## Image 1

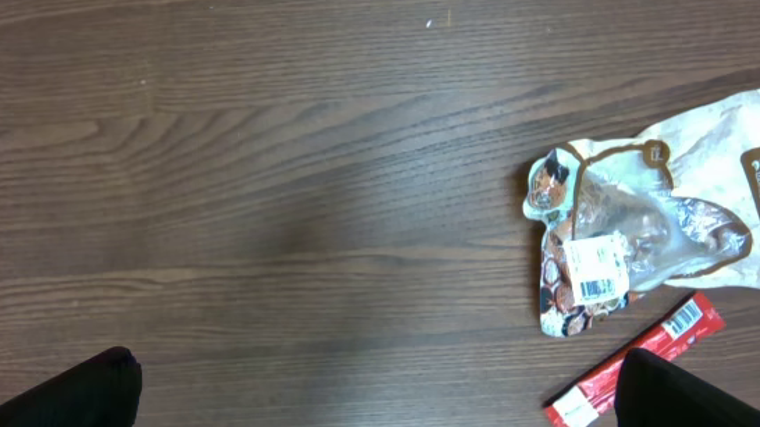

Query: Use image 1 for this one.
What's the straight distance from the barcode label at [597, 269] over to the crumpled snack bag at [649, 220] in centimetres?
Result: 5.5
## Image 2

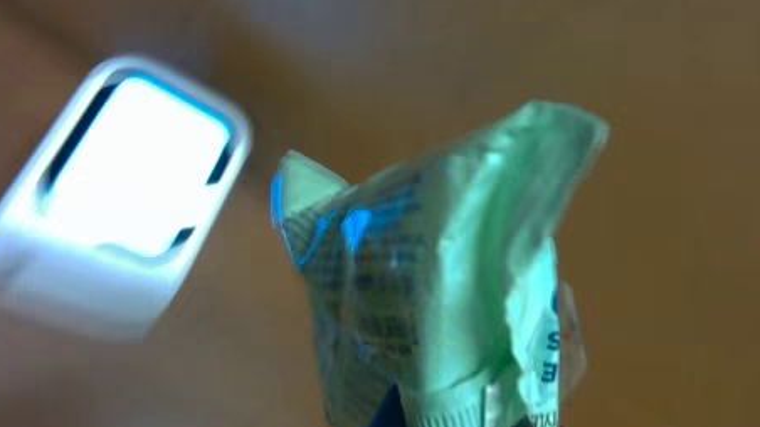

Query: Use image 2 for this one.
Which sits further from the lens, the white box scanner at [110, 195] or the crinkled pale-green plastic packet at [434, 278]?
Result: white box scanner
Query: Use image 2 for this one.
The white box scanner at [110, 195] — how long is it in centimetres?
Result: 17.0
